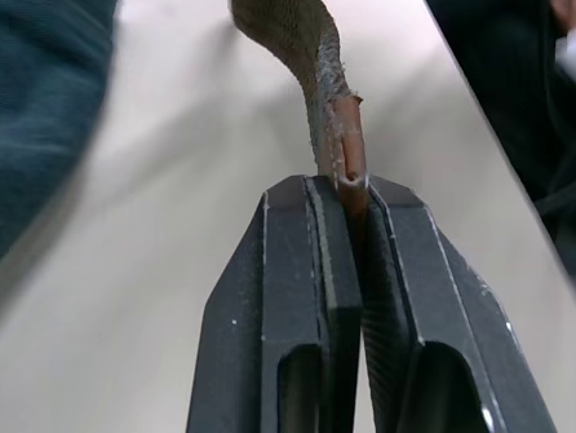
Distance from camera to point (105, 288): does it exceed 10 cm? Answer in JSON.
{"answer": true}
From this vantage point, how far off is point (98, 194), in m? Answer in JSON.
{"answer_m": 0.156}
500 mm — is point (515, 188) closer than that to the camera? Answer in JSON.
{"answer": true}
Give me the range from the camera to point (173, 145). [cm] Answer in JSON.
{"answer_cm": 18.2}
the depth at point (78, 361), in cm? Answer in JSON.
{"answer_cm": 12.1}
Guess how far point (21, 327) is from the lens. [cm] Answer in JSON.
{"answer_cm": 12.3}
